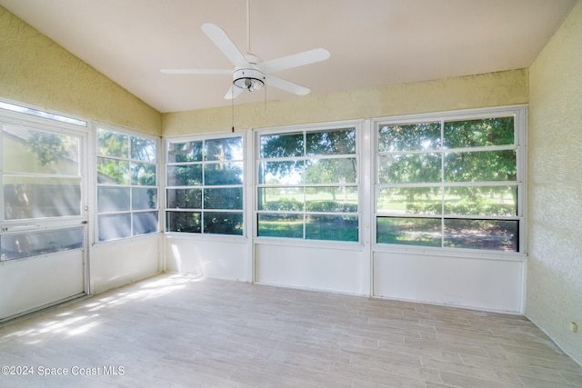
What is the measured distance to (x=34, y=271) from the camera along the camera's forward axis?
3018 millimetres

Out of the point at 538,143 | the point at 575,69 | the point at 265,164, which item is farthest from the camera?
the point at 265,164

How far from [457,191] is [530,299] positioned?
1368 millimetres

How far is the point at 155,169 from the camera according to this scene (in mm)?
4605

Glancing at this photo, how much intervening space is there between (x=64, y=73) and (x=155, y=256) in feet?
9.53

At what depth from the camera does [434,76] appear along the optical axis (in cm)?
321

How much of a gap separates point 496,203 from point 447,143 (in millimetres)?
907

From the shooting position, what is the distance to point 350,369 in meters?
2.08

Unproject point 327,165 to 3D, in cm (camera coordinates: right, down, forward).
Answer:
(53, -40, 380)

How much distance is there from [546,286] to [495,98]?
2.07m

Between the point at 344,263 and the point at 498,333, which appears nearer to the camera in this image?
the point at 498,333

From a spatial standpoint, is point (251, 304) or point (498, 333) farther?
point (251, 304)

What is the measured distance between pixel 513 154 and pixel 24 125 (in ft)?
18.1

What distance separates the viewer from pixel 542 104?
8.90 feet

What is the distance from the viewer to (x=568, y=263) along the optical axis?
231cm

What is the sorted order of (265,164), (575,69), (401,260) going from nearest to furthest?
(575,69)
(401,260)
(265,164)

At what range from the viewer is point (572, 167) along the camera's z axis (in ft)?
7.40

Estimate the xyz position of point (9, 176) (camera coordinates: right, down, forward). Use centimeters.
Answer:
(-299, -18, 282)

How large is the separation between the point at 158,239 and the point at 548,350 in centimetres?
516

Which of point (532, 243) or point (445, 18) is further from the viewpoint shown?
point (532, 243)

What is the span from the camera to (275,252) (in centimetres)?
404

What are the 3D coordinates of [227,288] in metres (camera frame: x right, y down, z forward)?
(-0.92, 1.37, 3.85)

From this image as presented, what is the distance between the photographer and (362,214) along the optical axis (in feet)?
11.9
